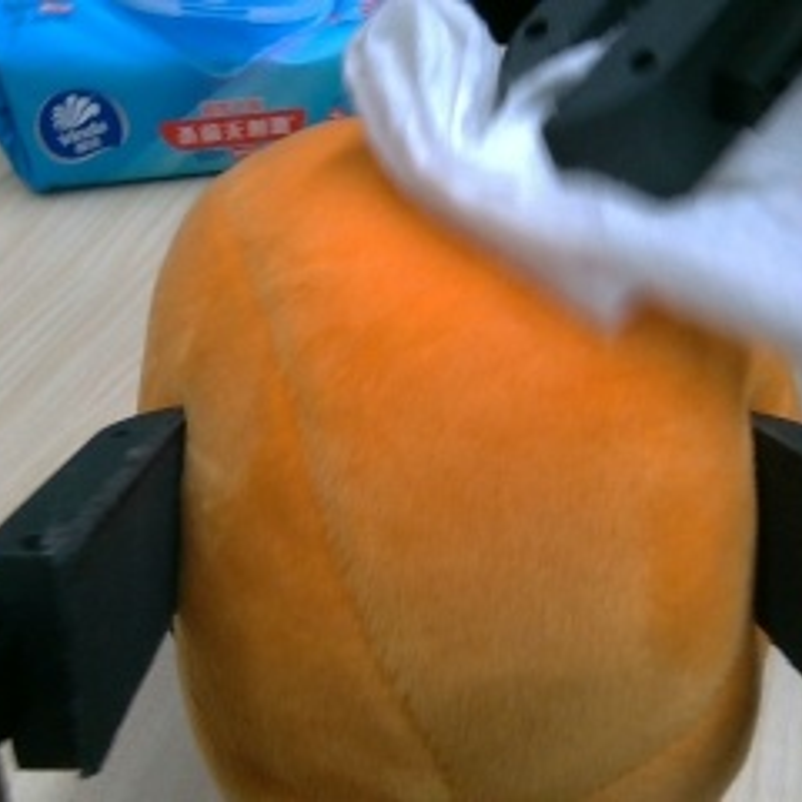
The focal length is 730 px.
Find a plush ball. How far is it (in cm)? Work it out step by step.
Location: (466, 629)
Edge pixels: (187, 456), (751, 471)
Apparent size = √((751 − 187)² + (471 − 456)²) = 564 px
Physical size ≈ 6.2 cm
Distance = focal length × physical size ÷ apparent size = 730 × 6.2 ÷ 564 = 8.0 cm
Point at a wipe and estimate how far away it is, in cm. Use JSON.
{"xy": [736, 252], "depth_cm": 8.0}
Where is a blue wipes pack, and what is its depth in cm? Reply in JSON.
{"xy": [142, 91], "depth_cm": 28.6}
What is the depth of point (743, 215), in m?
0.084
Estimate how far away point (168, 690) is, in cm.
16.9
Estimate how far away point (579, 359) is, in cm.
8.2
